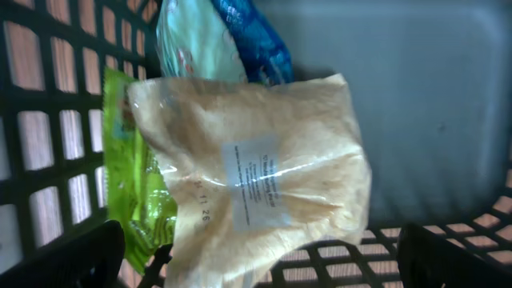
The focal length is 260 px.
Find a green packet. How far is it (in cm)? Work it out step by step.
Pixel: (142, 207)
Edge pixels: (104, 93), (155, 250)
Span in the image = sqrt((155 - 104)^2 + (250 - 93)^2) = 165 px
Physical span ≈ 11.8 cm
Depth = focal length * physical span / span in the image = 260 * 11.8 / 165 = 18.6 cm
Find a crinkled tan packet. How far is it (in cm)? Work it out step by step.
Pixel: (254, 144)
Edge pixels: (169, 189), (363, 152)
Span in the image = sqrt((363 - 169)^2 + (189 - 152)^2) = 197 px
Physical span ≈ 12.6 cm
Depth = focal length * physical span / span in the image = 260 * 12.6 / 197 = 16.6 cm
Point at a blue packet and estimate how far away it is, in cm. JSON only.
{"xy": [266, 58], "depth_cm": 21.8}
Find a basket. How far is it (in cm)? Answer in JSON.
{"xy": [97, 31], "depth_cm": 16.2}
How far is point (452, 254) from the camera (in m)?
0.068
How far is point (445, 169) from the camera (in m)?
0.276
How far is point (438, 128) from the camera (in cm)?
27.0
